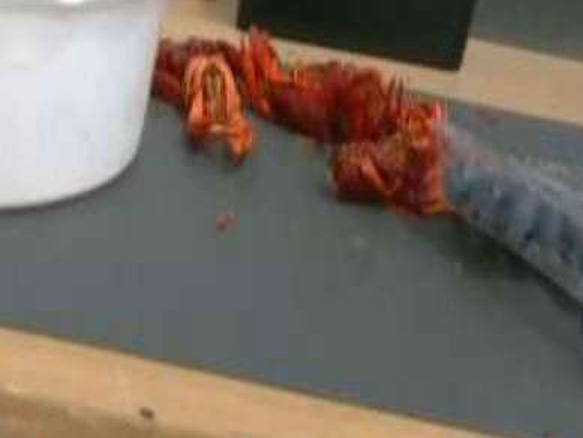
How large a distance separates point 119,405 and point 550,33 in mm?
2859

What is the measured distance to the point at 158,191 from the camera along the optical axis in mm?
411

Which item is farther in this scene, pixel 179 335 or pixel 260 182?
pixel 260 182

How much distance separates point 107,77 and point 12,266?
0.288 ft

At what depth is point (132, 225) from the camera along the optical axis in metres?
0.37

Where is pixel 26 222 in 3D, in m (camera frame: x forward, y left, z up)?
(0.355, 0.134, -0.001)

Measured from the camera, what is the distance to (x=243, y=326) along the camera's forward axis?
0.32 metres

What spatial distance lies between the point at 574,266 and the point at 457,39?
0.41 metres

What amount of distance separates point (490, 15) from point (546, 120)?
7.606 ft

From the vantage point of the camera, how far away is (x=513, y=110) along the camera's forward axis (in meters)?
0.69

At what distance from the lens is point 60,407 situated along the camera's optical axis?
26.2 centimetres

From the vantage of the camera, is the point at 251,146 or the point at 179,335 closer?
the point at 179,335

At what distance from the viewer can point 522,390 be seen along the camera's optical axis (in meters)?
0.33

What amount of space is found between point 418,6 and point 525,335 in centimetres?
42.1

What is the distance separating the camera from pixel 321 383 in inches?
11.93

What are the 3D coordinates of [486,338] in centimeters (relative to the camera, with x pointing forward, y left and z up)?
(35.7, -9.1, -4.3)

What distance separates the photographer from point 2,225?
348 mm

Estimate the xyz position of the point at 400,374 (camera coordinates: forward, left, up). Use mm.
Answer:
(320, -46, -51)

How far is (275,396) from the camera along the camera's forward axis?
29.1 centimetres

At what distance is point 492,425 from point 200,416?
121mm
